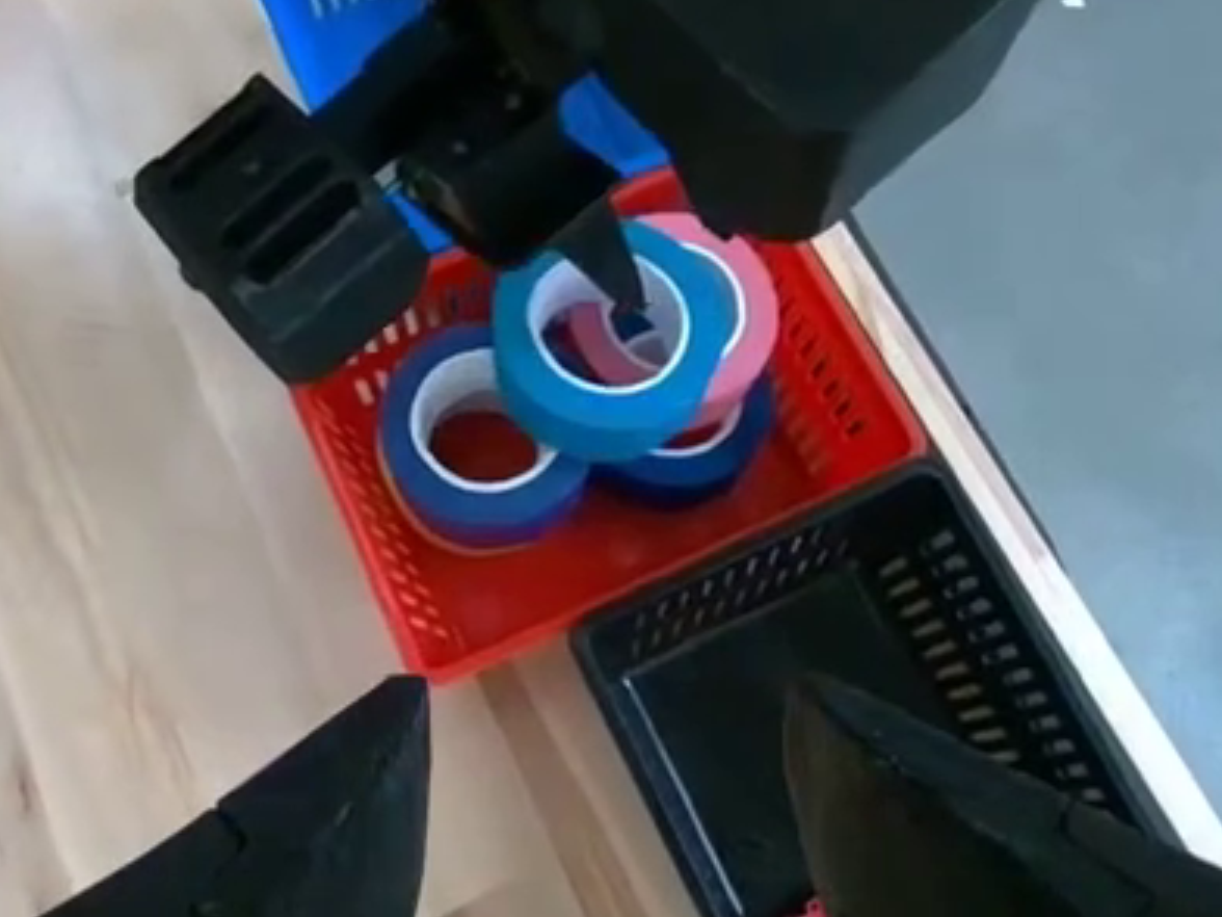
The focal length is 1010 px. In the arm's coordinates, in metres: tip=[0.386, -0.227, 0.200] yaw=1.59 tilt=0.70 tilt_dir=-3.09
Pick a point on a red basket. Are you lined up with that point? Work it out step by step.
Red basket: pixel (478, 606)
Going straight down, the gripper lands at: (580, 828)
Error right in the image ~ -0.032 m
Error up in the image ~ 0.068 m
Image right, in the arm's axes = (cos(yaw), sin(yaw)) = (cos(1.59), sin(1.59)) = (-0.019, 1.000)
Image up, in the arm's axes = (-sin(yaw), cos(yaw)) = (-1.000, -0.019)
Move = error right * image right + error up * image up = -0.032 * (-0.019, 1.000) + 0.068 * (-1.000, -0.019) = (-0.067, -0.033) m
Target = tip + move = (0.386, -0.227) + (-0.067, -0.033) = (0.319, -0.260) m
Length of the move = sqrt((-0.067)**2 + (-0.033)**2) = 0.075 m
Lined up (within 0.02 m)? 0.075 >= 0.02, so no
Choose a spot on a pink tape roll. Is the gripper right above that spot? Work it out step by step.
Pink tape roll: pixel (615, 366)
Going straight down, the gripper lands at: (580, 828)
Error right in the image ~ 0.010 m
Error up in the image ~ 0.120 m
Image right, in the arm's axes = (cos(yaw), sin(yaw)) = (cos(1.59), sin(1.59)) = (-0.019, 1.000)
Image up, in the arm's axes = (-sin(yaw), cos(yaw)) = (-1.000, -0.019)
Move = error right * image right + error up * image up = 0.010 * (-0.019, 1.000) + 0.120 * (-1.000, -0.019) = (-0.120, 0.008) m
Target = tip + move = (0.386, -0.227) + (-0.120, 0.008) = (0.266, -0.219) m
Length of the move = sqrt((-0.120)**2 + 0.008**2) = 0.120 m
Lined up (within 0.02 m)? 0.120 >= 0.02, so no
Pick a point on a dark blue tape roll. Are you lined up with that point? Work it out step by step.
Dark blue tape roll: pixel (684, 475)
Going straight down, the gripper lands at: (580, 828)
Error right in the image ~ 0.032 m
Error up in the image ~ 0.102 m
Image right, in the arm's axes = (cos(yaw), sin(yaw)) = (cos(1.59), sin(1.59)) = (-0.019, 1.000)
Image up, in the arm's axes = (-sin(yaw), cos(yaw)) = (-1.000, -0.019)
Move = error right * image right + error up * image up = 0.032 * (-0.019, 1.000) + 0.102 * (-1.000, -0.019) = (-0.103, 0.030) m
Target = tip + move = (0.386, -0.227) + (-0.103, 0.030) = (0.283, -0.197) m
Length of the move = sqrt((-0.103)**2 + 0.030**2) = 0.107 m
Lined up (within 0.02 m)? 0.107 >= 0.02, so no
